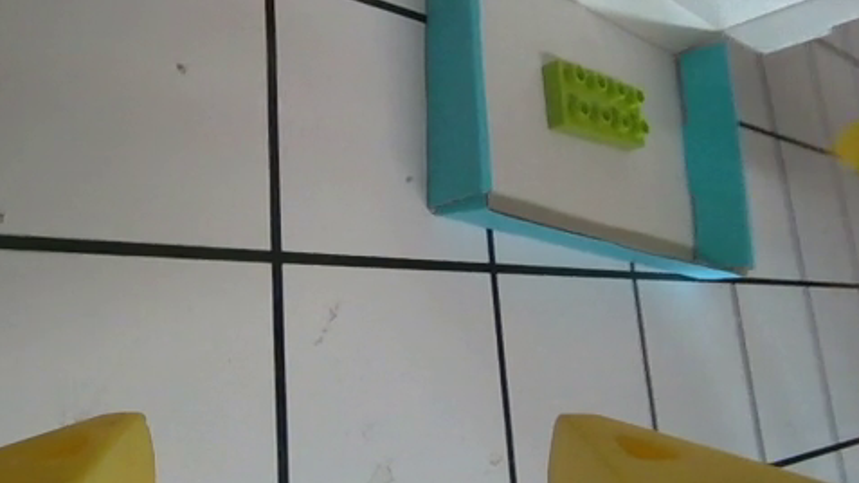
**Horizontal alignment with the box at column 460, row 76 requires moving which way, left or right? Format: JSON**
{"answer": "right"}

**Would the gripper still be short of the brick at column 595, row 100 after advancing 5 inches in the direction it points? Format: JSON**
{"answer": true}

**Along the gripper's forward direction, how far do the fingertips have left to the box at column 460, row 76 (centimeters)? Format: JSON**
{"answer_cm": 19.1}

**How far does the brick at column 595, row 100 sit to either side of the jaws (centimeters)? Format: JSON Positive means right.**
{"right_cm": 11.8}

